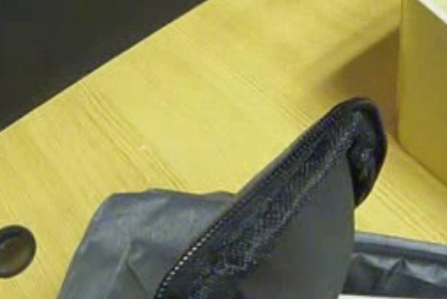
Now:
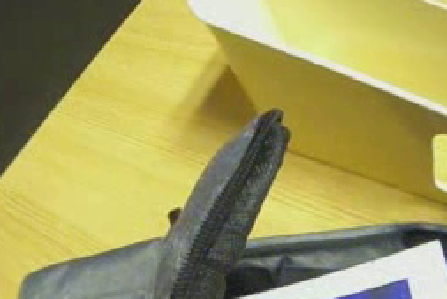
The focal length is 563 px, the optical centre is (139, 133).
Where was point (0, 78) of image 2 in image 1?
out of view
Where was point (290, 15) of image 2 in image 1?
out of view
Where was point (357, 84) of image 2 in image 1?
out of view
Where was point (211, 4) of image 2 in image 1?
out of view
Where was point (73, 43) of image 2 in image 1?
out of view
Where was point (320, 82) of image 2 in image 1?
out of view
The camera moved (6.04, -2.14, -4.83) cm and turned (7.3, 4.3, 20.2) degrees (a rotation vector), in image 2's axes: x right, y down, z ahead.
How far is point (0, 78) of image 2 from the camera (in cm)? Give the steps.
Match in image 1: out of view, so can't triangulate
Estimated depth ≈ 61.0 cm
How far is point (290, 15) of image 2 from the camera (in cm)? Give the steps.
Match in image 1: out of view, so can't triangulate
Estimated depth ≈ 47.2 cm
